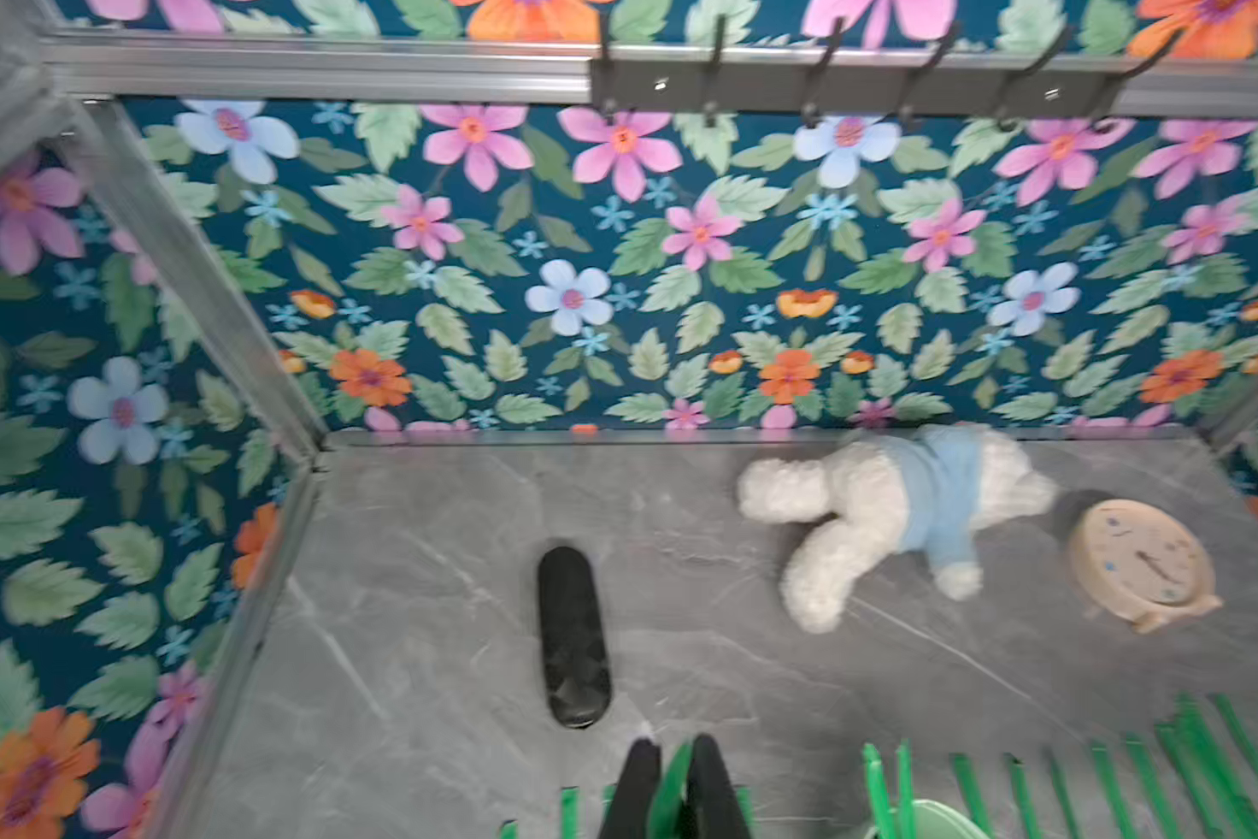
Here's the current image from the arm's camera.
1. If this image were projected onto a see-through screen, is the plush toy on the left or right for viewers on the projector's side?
right
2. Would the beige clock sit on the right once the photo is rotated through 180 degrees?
no
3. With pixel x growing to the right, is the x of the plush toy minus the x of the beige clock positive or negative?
negative
